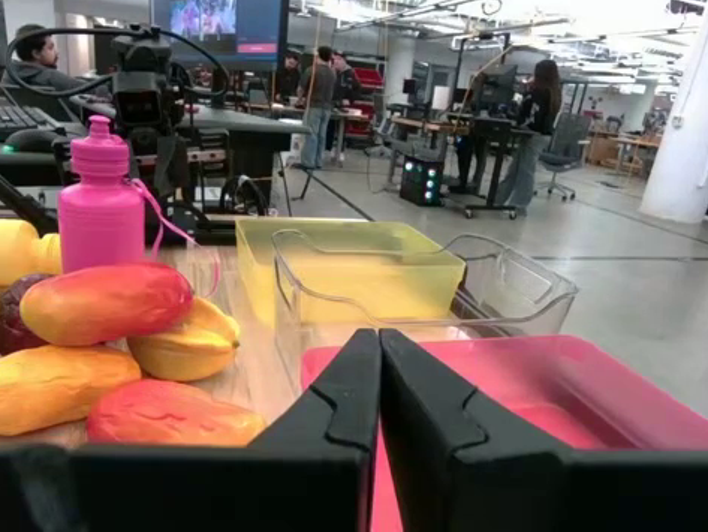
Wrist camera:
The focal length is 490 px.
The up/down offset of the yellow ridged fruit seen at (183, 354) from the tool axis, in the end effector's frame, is 5.7 inches down.
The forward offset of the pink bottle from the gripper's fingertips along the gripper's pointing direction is 11.5 inches.
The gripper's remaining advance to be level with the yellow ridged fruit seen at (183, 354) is 9.2 inches.
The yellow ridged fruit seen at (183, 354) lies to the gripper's left.
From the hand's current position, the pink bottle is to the left.
